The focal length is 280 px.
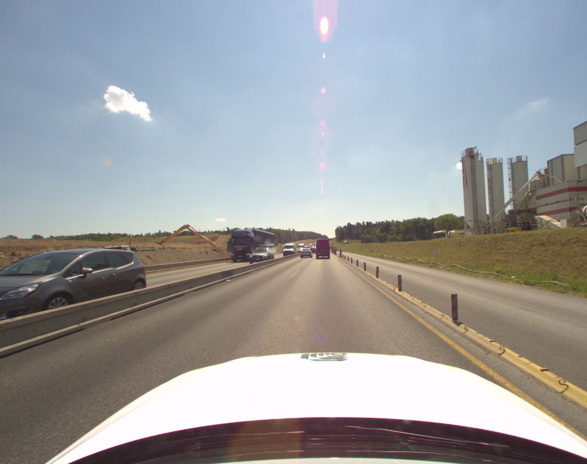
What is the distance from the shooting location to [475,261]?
786 inches

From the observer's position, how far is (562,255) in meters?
13.4

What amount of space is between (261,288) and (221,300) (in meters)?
2.54

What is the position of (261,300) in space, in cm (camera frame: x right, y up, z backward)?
(-90, -201, -843)

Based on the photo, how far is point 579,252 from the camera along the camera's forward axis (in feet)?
40.7

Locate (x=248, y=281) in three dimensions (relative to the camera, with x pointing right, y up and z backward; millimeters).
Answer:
(-2001, -2292, -13299)

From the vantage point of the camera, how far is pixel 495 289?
9.03m

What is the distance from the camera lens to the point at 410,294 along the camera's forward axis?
8.55 meters

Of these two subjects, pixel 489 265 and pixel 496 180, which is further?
pixel 496 180

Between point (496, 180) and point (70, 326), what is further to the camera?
point (496, 180)

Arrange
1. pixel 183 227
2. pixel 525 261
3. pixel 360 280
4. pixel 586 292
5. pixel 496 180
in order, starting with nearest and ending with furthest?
pixel 586 292 → pixel 360 280 → pixel 525 261 → pixel 496 180 → pixel 183 227

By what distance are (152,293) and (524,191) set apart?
68.6m

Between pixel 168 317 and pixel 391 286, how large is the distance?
7263 millimetres

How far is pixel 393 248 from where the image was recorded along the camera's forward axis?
50.5 m

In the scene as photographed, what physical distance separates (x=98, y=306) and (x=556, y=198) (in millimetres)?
51178

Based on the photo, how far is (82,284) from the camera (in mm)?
7187

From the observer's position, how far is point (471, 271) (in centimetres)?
1532

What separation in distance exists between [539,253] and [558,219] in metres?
26.4

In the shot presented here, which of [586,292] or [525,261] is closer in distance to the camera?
[586,292]

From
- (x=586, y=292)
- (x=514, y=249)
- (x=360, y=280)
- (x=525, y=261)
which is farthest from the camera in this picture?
(x=514, y=249)

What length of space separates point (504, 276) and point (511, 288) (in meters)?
4.50

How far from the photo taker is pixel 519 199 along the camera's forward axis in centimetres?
5390

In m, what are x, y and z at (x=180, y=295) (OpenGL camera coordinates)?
(-3.62, -2.05, -9.48)
